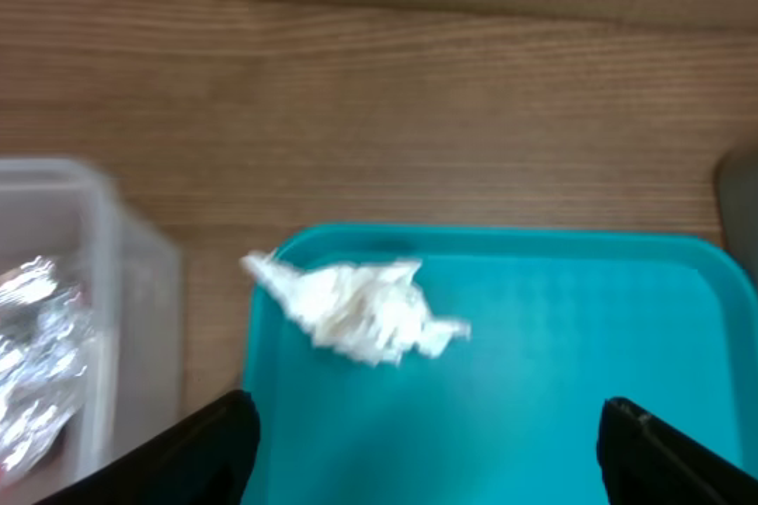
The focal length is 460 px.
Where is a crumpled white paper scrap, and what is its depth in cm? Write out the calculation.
Position in the image: (360, 309)
Opposite edges: (352, 360), (357, 266)
Size in the image = sqrt((357 - 352)^2 + (360 - 266)^2) = 94 px
Real size ≈ 5.0 cm
Distance = focal length * real size / size in the image = 460 * 5.0 / 94 = 24.5 cm
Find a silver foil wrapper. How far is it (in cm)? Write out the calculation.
Position in the image: (28, 366)
Opposite edges: (37, 257), (37, 462)
Size in the image = 462 - 257 = 205 px
Real size ≈ 11.2 cm
Distance = focal length * real size / size in the image = 460 * 11.2 / 205 = 25.1 cm
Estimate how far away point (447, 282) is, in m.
0.28
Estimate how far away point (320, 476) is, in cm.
24.8
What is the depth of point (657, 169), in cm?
31.1
